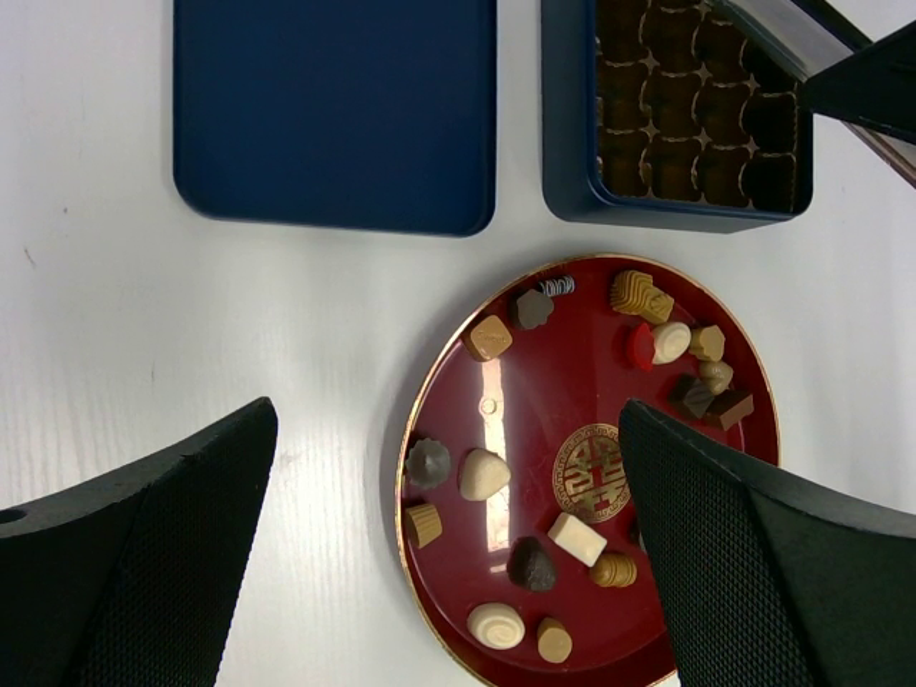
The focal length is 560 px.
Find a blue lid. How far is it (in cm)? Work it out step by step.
Position in the image: (338, 113)
Edge pixels: (173, 118), (494, 118)
Apparent span = 494 - 173 = 321 px
Physical span: about 19.1 cm
Distance from the camera = focal length * physical span / apparent span = 560 * 19.1 / 321 = 33.3 cm
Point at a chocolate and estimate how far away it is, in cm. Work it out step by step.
Position in the image: (533, 571)
Edge pixels: (515, 546), (544, 590)
Apparent span = sqrt((544 - 515)^2 + (590 - 546)^2) = 53 px
Physical span: about 3.3 cm
Distance from the camera = focal length * physical span / apparent span = 560 * 3.3 / 53 = 34.9 cm
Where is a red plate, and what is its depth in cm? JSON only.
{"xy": [541, 404], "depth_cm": 37.8}
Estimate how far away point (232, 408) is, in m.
0.315
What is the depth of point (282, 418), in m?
0.324
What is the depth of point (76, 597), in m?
0.070
